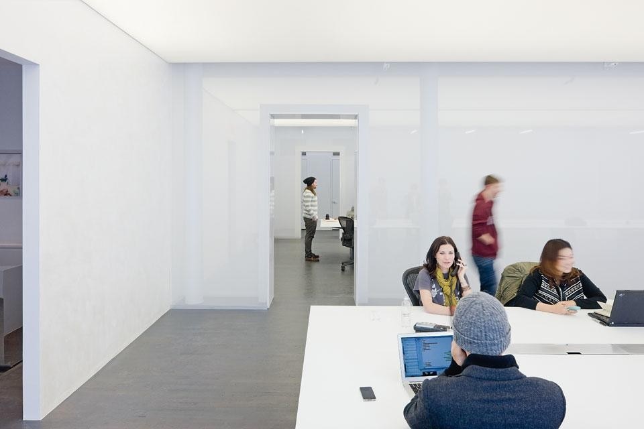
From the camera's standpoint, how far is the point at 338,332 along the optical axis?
310 centimetres

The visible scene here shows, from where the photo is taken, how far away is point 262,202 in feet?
21.1

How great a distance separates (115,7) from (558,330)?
4256 mm

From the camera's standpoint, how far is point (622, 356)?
2.67 metres

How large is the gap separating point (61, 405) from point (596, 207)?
634 centimetres

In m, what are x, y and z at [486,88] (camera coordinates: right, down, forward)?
(2.14, -1.64, 6.43)

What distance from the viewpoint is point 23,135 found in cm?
336

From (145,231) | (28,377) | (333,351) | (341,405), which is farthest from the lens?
(145,231)

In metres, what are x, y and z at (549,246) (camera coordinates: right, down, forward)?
(1.68, 0.23, 3.64)

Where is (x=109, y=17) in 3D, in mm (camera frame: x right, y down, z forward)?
(-1923, -1784, 4465)

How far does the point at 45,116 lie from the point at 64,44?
642 millimetres

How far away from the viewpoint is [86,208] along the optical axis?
4.08 m

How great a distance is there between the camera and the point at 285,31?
496 centimetres

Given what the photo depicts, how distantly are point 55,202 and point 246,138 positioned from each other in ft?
10.4

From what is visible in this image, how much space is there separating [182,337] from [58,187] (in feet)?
7.34

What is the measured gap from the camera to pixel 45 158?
3.44 metres

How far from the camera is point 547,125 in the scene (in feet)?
21.0

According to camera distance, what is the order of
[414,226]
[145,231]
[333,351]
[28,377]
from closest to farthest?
[333,351]
[28,377]
[145,231]
[414,226]

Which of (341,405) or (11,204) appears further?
(11,204)

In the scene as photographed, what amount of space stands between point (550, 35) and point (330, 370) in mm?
4331

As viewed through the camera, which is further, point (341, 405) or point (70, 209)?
point (70, 209)

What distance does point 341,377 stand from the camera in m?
2.38

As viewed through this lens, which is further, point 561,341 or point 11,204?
point 11,204
